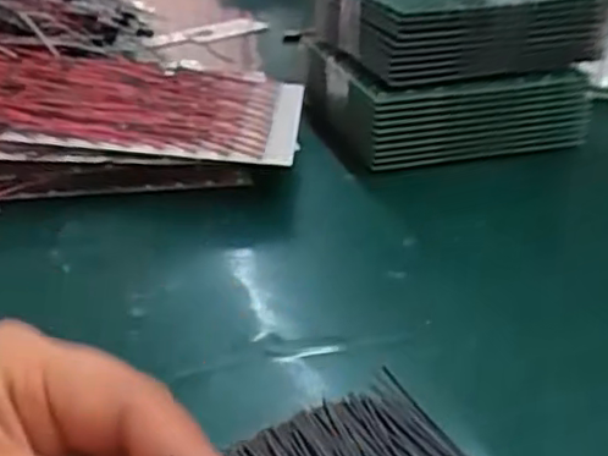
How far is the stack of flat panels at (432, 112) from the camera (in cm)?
69.5
